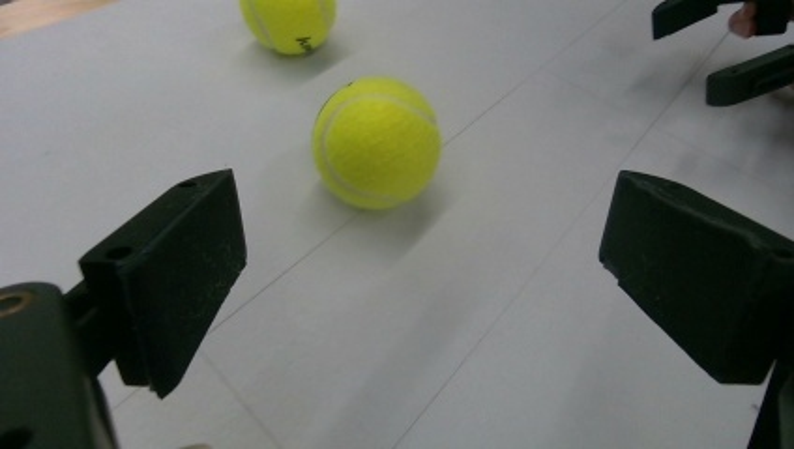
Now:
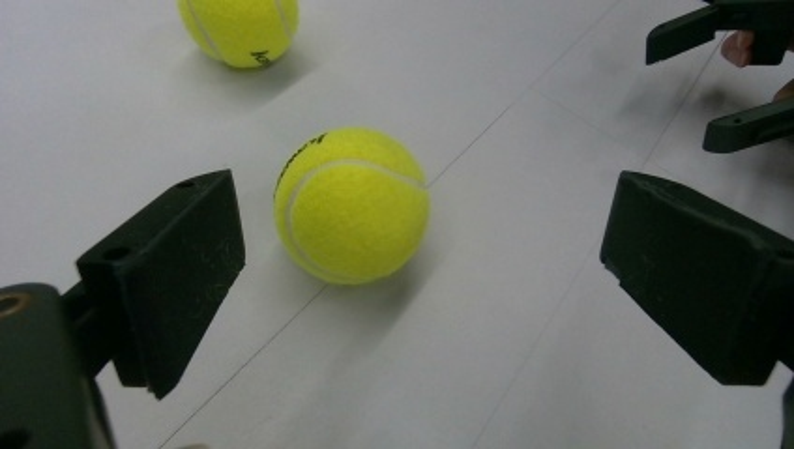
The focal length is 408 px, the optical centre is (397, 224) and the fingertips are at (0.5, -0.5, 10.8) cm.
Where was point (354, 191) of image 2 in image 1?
[375, 116]
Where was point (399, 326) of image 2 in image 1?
[415, 251]
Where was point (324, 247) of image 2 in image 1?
[351, 164]
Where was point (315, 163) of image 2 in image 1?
[345, 98]
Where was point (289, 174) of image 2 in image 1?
[325, 110]
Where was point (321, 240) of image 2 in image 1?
[348, 157]
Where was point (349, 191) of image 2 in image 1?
[371, 116]
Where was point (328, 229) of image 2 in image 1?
[354, 147]
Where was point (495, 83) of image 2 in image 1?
[509, 65]
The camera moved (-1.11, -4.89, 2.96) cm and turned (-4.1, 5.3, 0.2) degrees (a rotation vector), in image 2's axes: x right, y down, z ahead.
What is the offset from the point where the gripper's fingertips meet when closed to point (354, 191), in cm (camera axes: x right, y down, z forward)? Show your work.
Match in image 1: (375, 116)
Lens distortion: small
Corrected for the turn = (375, 116) rotated by (4.1, -5.3, -0.2) degrees = (335, 83)
Parallax in y = 83 − 191 = -108 px
Pixels from centre = 83 − 224 = -141 px
Depth = (focal length × move down − pixels from centre × move ahead) ÷ parallax = (408 × (-4.89) − (-141) × 2.96) ÷ (-108) = (-1995.12 − (-417.36)) ÷ (-108) = -1577.76 ÷ (-108) = 14.6 cm
Right of the camera = (x − centre x) × depth ÷ focal length = (354 − 397) × 14.6 ÷ 408 = -1.5 cm
Down from the camera = (y − centre y) × depth ÷ focal length = (191 − 224) × 14.6 ÷ 408 = -1.2 cm
Offset = (right, down, depth) − fingertips = (-1.5, -1.2, 14.6) − (0.5, -0.5, 10.8) = (-2.0, -0.7, 3.8) cm
Between the fingers? no
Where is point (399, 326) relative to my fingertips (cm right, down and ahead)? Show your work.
Match in image 1: (415, 251)
Lens distortion: small
Corrected for the turn = (415, 251) rotated by (4.1, -5.3, -0.2) degrees = (377, 222)
Parallax in y = 222 − 326 = -104 px
Pixels from centre = 222 − 224 = -2 px
Depth = (focal length × move down − pixels from centre × move ahead) ÷ parallax = (408 × (-4.89) − (-2) × 2.96) ÷ (-104) = (-1995.12 − (-5.92)) ÷ (-104) = -1989.2 ÷ (-104) = 19.1 cm
Right of the camera = (x − centre x) × depth ÷ focal length = (399 − 397) × 19.1 ÷ 408 = 0.1 cm
Down from the camera = (y − centre y) × depth ÷ focal length = (326 − 224) × 19.1 ÷ 408 = 4.8 cm
Offset = (right, down, depth) − fingertips = (0.1, 4.8, 19.1) − (0.5, -0.5, 10.8) = (-0.4, 5.3, 8.3) cm
Between the fingers? no
